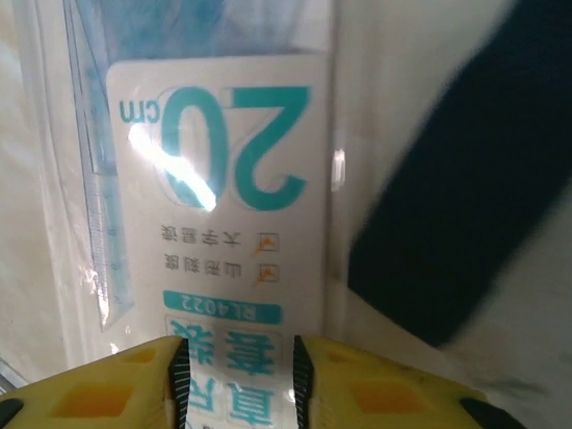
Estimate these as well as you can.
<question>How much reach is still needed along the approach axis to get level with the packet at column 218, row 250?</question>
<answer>12 millimetres.</answer>
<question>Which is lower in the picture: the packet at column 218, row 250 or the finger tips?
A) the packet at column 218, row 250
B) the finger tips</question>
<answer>B</answer>
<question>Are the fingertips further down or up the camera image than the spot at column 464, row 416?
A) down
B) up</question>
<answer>B</answer>
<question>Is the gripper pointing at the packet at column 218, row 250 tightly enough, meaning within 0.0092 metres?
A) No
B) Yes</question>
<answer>A</answer>
